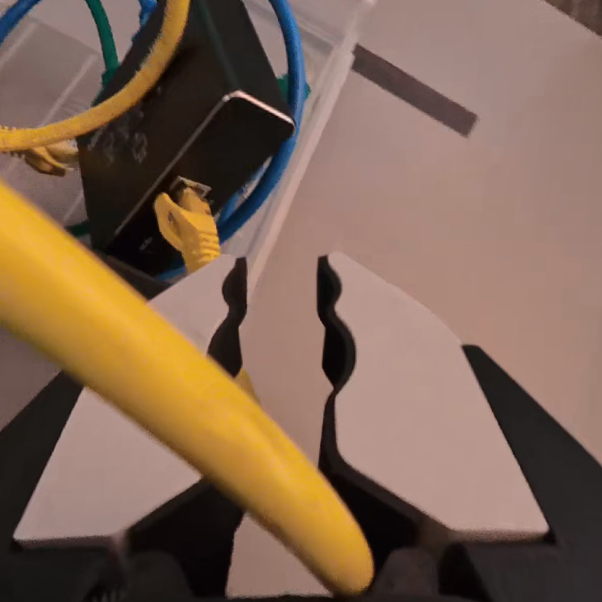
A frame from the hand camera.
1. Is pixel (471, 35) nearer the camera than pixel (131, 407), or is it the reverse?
I'd say pixel (131, 407).
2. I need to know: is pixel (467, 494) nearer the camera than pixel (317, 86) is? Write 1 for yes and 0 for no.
1
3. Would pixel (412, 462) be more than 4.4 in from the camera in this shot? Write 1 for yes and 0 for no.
0
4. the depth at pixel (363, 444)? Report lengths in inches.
About 3 in from the camera.
